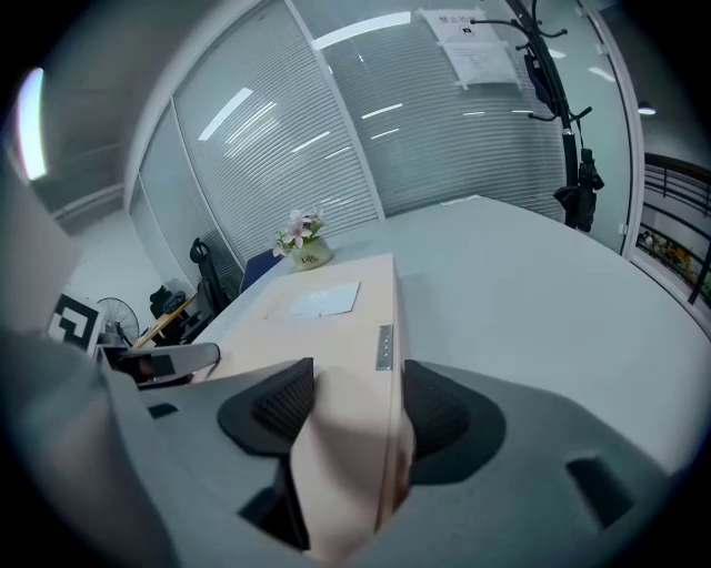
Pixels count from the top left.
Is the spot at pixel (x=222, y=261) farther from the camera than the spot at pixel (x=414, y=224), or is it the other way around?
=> The spot at pixel (x=222, y=261) is the farther one.
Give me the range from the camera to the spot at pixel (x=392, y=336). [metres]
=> It's 0.110 meters away.
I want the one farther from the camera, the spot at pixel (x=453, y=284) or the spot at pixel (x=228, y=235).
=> the spot at pixel (x=228, y=235)
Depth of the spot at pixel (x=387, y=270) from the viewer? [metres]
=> About 0.159 meters.
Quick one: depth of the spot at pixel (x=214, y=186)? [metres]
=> The depth is 0.814 meters.
